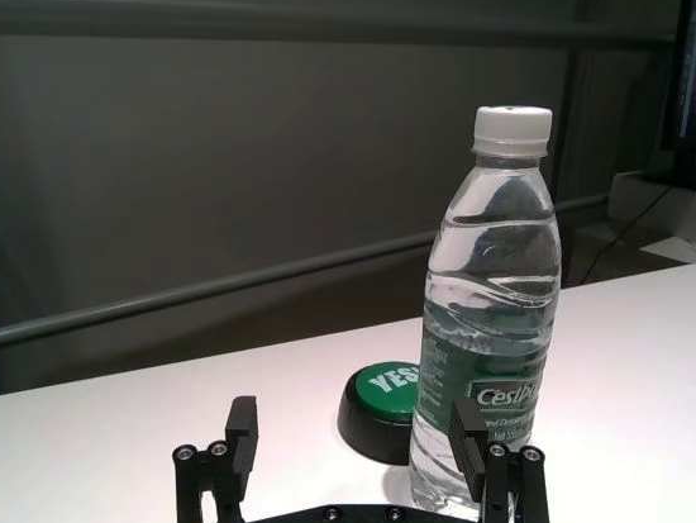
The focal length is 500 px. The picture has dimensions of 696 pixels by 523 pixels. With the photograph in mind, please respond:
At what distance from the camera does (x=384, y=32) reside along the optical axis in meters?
0.729

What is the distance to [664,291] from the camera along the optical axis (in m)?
0.583

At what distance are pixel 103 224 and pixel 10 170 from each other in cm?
14.5

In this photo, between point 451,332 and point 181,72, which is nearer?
point 451,332

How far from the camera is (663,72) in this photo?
3.852 ft

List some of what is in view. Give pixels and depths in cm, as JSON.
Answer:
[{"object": "green puck", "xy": [385, 405], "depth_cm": 32.3}]

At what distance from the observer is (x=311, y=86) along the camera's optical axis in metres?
0.881

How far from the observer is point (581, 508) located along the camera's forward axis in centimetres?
28.9

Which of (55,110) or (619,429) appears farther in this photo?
(55,110)

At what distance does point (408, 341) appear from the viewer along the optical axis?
475 mm

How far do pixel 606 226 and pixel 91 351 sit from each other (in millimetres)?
1096

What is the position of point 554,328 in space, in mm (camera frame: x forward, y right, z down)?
(498, 206, 67)

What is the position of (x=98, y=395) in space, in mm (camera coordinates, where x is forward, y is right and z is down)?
(388, -202, 108)

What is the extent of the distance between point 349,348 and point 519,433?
0.791 ft

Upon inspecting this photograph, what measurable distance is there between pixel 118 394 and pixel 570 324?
16.90 inches

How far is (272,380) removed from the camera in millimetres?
411

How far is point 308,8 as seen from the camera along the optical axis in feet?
2.120

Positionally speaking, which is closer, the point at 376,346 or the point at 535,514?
the point at 535,514
